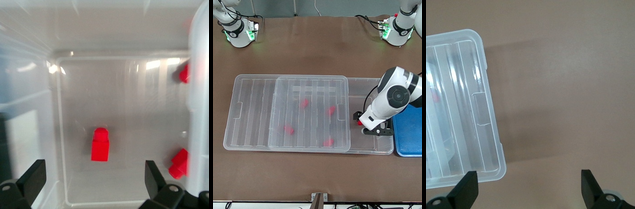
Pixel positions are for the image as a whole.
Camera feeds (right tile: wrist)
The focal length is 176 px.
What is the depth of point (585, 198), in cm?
13.6
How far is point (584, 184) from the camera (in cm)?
13.7
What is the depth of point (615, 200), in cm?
10.1
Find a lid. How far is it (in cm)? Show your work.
Location: (464, 114)
Edges: (432, 35), (451, 185)
Apparent size = √((451 - 432)² + (185 - 35)²) = 151 px
Physical size ≈ 39.7 cm
Distance = focal length · physical size / apparent size = 176 · 39.7 / 151 = 46.3 cm
